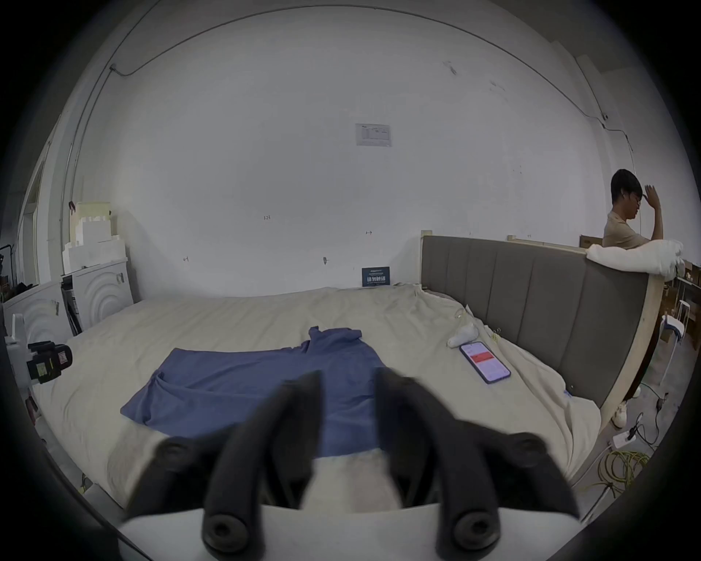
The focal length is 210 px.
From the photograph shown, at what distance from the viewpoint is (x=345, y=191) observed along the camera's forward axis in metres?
1.16

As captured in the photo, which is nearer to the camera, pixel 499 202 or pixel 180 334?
pixel 180 334

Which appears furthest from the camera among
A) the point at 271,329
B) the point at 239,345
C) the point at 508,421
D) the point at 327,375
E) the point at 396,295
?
the point at 396,295

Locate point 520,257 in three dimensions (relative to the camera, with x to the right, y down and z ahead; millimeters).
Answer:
(469, -65, 448)

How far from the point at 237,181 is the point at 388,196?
3.095 feet

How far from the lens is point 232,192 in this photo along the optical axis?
1082 millimetres

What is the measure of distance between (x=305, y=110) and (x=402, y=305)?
4.249 feet

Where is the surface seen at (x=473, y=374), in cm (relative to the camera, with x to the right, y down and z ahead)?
(30.1, 22.8, 41.9)

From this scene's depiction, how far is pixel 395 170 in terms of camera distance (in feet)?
3.78

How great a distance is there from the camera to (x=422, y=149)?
3.713 feet

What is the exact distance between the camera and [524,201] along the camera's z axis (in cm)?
127.1

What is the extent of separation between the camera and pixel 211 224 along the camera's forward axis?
3.639 ft

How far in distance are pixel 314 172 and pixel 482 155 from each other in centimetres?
124.1

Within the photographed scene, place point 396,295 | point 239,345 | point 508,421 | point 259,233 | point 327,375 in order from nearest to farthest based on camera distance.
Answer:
point 508,421, point 327,375, point 239,345, point 396,295, point 259,233

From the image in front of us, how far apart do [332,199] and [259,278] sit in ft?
2.16

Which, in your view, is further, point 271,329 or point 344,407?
point 271,329

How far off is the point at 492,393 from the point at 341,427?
0.33 meters

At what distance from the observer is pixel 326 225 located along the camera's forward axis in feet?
3.91

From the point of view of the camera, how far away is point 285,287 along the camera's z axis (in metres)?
1.25

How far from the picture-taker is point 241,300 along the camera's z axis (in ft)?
3.47

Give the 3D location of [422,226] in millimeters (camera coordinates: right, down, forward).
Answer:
(461, -348, 1247)

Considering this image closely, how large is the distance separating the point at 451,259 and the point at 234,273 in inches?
48.66

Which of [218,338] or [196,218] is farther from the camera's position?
[196,218]
